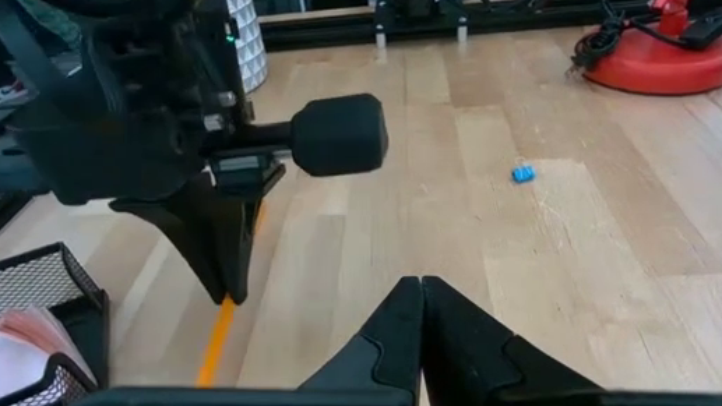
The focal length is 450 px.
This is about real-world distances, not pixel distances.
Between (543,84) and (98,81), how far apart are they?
434 millimetres

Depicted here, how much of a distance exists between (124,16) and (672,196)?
352 mm

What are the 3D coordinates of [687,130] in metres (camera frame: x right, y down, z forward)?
(0.284, -0.063, 0.383)

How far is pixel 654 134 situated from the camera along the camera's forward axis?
0.383 m

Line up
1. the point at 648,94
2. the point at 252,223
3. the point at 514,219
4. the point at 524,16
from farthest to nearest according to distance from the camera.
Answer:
the point at 524,16, the point at 648,94, the point at 514,219, the point at 252,223

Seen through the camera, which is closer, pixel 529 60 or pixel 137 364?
pixel 137 364

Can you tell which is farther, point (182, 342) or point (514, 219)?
point (514, 219)

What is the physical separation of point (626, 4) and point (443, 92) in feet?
1.017

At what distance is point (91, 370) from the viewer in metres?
0.252

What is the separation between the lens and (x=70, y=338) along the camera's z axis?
0.892 ft

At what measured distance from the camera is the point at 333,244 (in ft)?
1.053

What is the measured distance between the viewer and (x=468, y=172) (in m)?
0.370

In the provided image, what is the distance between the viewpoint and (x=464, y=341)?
7.2 cm

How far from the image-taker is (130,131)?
0.162 meters

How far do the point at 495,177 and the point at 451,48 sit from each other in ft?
0.956

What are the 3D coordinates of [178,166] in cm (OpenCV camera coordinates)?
(-6.8, -1.3, 17.0)

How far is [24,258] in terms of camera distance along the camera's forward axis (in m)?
0.265

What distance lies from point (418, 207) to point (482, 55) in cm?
30.7

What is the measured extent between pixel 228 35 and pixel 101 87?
6.1 centimetres

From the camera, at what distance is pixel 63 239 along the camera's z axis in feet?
1.184

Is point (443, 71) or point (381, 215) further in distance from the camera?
point (443, 71)

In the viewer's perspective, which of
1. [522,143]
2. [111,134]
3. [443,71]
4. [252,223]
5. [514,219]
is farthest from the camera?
[443,71]

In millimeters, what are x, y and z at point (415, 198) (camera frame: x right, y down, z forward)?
(42, -3, 351)
